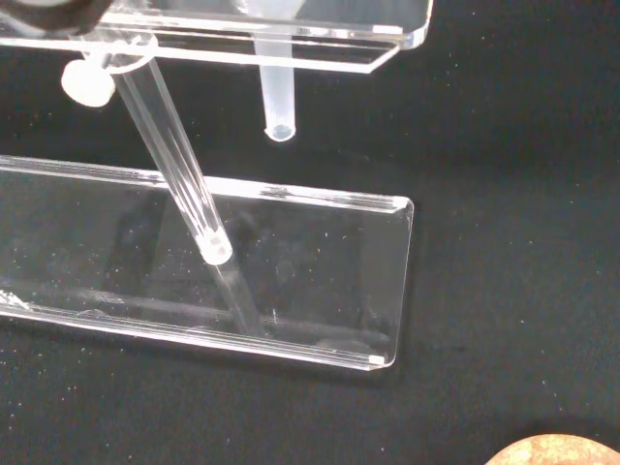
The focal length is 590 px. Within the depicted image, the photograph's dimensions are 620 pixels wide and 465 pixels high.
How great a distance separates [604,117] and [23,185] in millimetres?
336

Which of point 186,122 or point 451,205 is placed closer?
point 451,205

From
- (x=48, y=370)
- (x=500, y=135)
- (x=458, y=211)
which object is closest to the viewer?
(x=48, y=370)

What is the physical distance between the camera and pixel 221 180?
33.9cm

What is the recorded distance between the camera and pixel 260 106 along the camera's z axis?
0.366 meters

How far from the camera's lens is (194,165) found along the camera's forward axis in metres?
0.240

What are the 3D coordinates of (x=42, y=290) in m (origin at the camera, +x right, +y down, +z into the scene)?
(-0.140, 0.030, 0.310)

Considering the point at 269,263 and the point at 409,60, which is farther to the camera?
the point at 409,60

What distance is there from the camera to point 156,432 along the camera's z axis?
0.267 m

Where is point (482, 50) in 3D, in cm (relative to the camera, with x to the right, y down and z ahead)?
(10.7, -11.5, 37.5)

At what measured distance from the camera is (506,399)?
0.262 metres

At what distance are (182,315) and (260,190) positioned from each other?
82 millimetres

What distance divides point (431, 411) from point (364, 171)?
136 millimetres

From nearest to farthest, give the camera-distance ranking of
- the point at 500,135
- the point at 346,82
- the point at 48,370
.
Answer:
the point at 48,370 → the point at 500,135 → the point at 346,82

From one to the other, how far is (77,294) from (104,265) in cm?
2.0

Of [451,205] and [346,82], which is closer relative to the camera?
[451,205]

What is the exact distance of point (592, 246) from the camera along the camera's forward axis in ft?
0.976

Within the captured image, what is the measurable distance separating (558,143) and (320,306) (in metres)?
0.164

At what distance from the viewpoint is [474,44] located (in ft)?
1.244

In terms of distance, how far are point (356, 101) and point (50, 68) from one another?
207 millimetres

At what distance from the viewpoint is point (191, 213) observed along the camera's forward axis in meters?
0.262

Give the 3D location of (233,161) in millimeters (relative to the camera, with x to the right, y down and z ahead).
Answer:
(-46, -42, 346)

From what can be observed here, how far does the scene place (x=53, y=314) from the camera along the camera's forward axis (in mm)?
302
